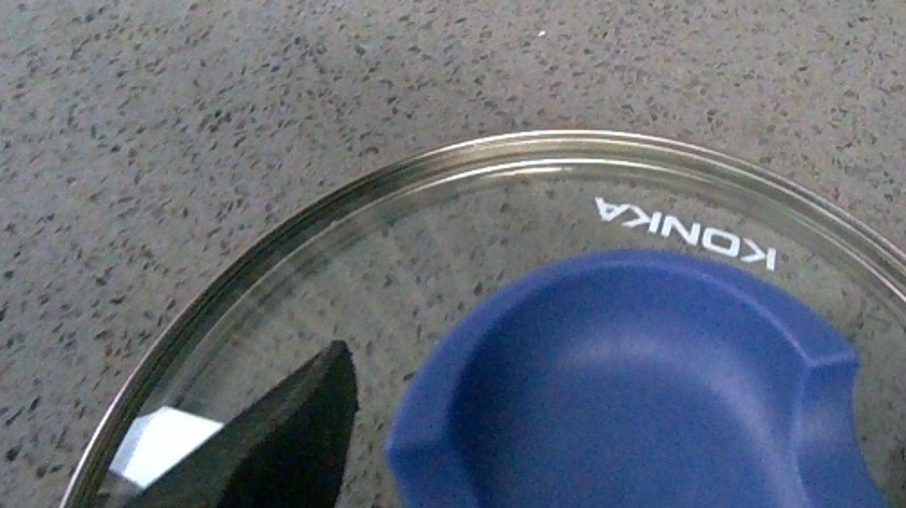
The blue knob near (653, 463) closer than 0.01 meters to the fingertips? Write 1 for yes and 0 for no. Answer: 0
